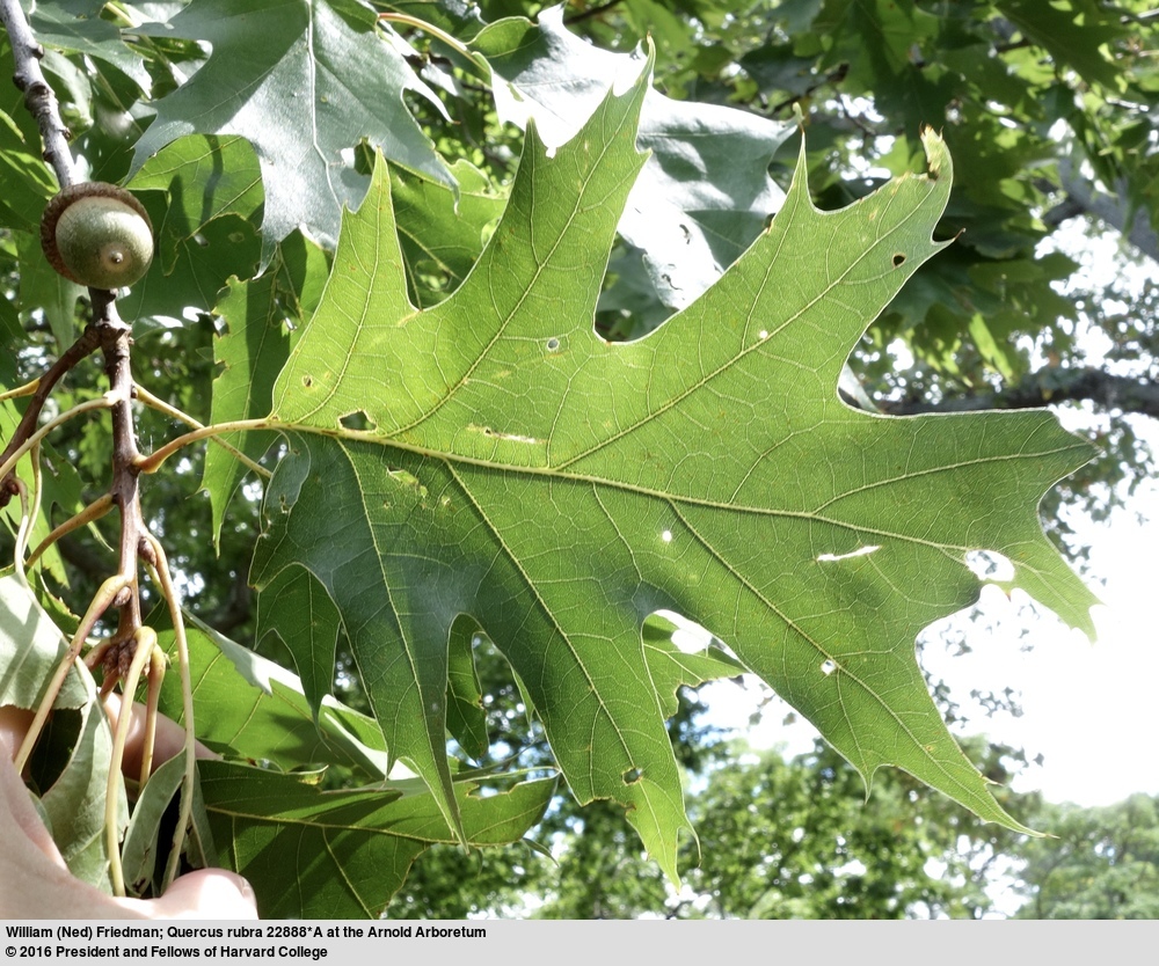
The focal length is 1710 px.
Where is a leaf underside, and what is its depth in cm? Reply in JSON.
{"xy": [647, 481], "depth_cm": 29.9}
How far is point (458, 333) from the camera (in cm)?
29.5
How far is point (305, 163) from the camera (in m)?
0.341
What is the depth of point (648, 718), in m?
0.298
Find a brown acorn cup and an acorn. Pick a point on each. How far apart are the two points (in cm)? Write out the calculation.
Brown acorn cup: at (99, 205), depth ≈ 30.2 cm
Acorn: at (97, 235), depth ≈ 29.9 cm
Offset in the image plane ≈ 0.6 cm
Depth offset = 30.2 - 29.9 = 0.3 cm
Total distance = √(offset in the image plane² + depth offset²) = √(0.6² + 0.3²) = 0.7 cm
